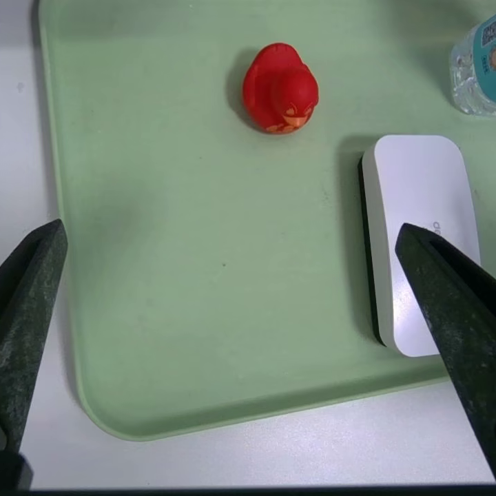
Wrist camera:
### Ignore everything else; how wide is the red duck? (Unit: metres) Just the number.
0.04

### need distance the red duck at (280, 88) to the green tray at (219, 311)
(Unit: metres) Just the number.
0.13

